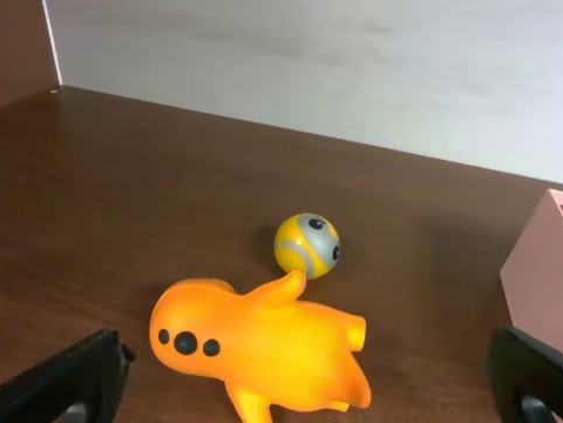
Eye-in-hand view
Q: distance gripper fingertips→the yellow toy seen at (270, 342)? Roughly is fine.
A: ~5 inches
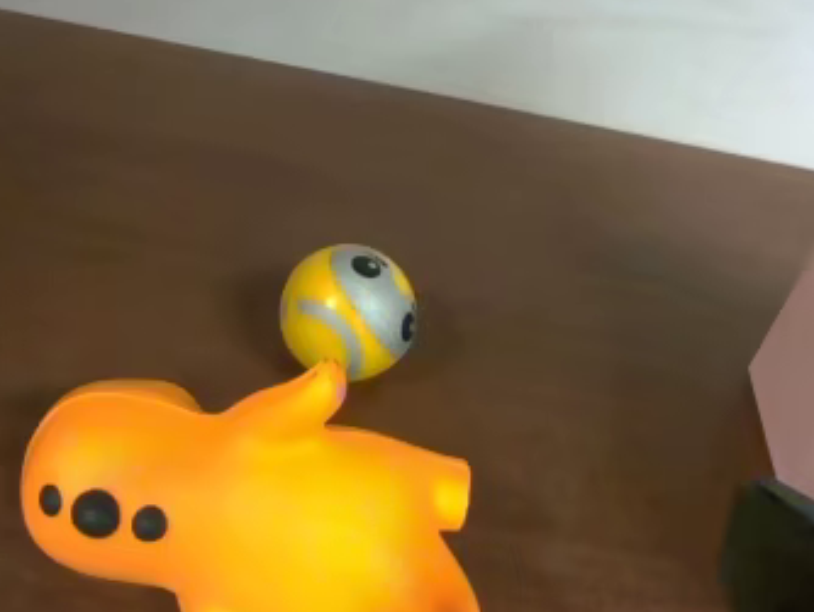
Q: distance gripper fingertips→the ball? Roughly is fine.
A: ~8 inches
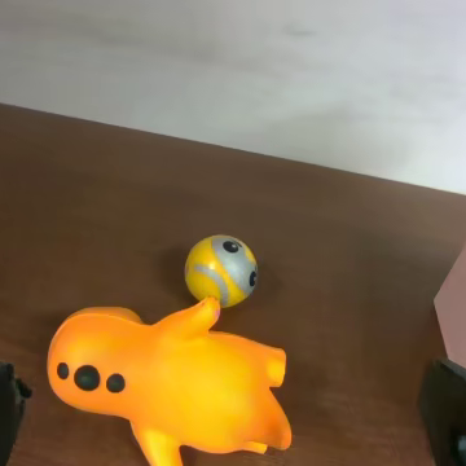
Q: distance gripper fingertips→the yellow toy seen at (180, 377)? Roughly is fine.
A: ~5 inches
